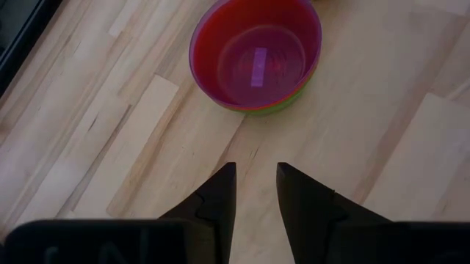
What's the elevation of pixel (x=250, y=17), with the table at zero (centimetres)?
3.6
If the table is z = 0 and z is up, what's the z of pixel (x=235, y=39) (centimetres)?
2.0
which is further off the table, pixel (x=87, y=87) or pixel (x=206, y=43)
pixel (x=206, y=43)
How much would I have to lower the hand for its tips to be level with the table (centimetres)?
13.4
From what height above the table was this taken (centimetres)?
24.4
